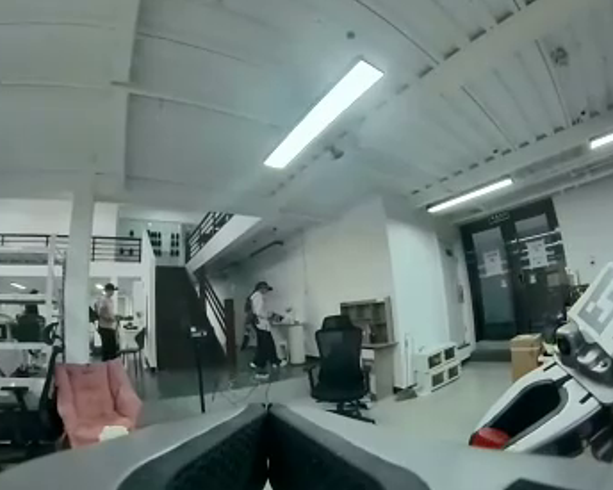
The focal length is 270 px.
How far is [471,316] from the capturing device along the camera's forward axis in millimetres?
4920

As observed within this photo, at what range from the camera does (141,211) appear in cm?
656.3

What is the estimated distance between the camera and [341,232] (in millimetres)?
4400

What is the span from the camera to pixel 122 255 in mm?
6862

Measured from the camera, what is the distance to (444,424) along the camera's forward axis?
2237 millimetres

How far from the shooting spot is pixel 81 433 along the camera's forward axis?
117.6 cm

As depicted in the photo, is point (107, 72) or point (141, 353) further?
point (141, 353)

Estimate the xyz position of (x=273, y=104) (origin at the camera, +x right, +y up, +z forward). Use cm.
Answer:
(-24.6, 116.9, 211.1)

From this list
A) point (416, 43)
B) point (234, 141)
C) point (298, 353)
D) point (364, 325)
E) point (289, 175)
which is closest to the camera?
point (416, 43)

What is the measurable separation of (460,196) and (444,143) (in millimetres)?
957

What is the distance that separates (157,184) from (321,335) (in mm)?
2631

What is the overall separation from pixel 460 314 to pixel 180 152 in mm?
5211

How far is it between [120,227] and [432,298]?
827.9cm

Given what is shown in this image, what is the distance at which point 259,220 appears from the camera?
13.793 feet

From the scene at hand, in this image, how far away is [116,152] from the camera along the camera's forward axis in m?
1.999

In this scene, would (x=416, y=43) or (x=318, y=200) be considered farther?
(x=318, y=200)

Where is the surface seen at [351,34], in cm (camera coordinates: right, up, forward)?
(33.3, 138.2, 157.4)

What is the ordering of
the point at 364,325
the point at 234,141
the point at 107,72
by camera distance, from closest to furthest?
1. the point at 107,72
2. the point at 234,141
3. the point at 364,325

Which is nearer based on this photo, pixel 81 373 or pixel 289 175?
pixel 81 373

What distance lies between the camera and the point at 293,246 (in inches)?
206.40

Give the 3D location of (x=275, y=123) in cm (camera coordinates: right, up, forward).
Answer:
(-25.9, 109.8, 234.1)

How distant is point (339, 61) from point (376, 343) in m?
3.406

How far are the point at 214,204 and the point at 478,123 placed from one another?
10.338 feet
